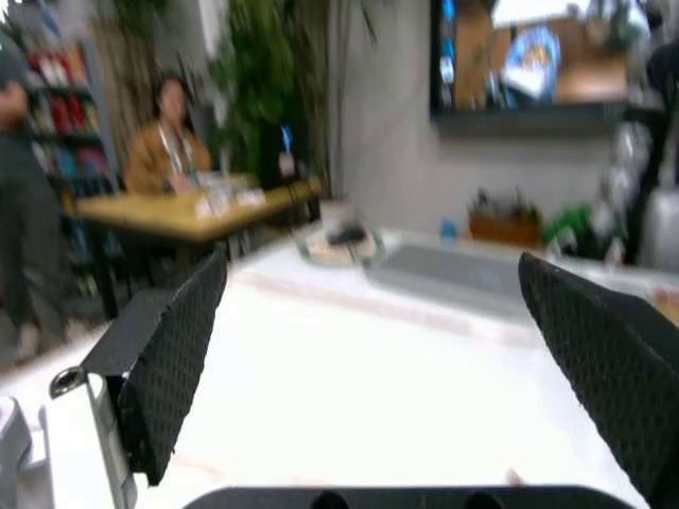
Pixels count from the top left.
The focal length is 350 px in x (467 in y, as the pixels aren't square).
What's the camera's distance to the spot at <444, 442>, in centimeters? 34.7 centimeters
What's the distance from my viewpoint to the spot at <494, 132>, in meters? 2.121 meters
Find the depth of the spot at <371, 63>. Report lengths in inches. 98.1 inches
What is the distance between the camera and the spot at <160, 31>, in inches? 129.6 inches
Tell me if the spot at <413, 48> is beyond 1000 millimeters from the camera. Yes
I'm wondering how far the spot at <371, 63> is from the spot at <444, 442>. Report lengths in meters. 2.458 meters
